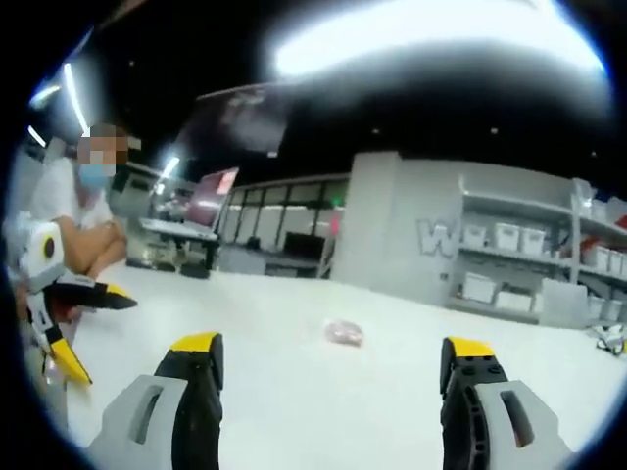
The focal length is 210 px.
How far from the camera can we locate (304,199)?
172.74 inches

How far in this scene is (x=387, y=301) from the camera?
36.01 inches

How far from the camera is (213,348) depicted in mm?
84

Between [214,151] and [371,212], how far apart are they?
247.3 cm

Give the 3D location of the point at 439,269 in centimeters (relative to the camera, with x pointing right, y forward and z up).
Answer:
(146.1, 240.1, -33.6)

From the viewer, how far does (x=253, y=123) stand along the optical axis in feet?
2.103

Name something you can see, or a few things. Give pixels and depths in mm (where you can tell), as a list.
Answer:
- person (84,220)
- bag (342,333): 364 mm

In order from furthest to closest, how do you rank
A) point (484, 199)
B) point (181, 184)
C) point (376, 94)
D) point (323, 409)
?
point (181, 184) → point (376, 94) → point (484, 199) → point (323, 409)

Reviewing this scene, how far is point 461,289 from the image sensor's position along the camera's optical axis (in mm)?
2136

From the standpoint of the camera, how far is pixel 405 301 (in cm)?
97.4

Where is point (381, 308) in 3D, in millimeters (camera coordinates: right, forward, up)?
(203, 724, -241)

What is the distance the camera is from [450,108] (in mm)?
1731

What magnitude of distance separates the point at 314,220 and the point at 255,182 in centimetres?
230.3

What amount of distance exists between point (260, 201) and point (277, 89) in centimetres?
462.6

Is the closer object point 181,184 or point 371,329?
point 371,329

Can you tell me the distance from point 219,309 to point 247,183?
18.425 ft

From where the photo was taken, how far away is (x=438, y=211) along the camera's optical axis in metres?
2.542

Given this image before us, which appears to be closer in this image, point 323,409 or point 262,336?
point 323,409
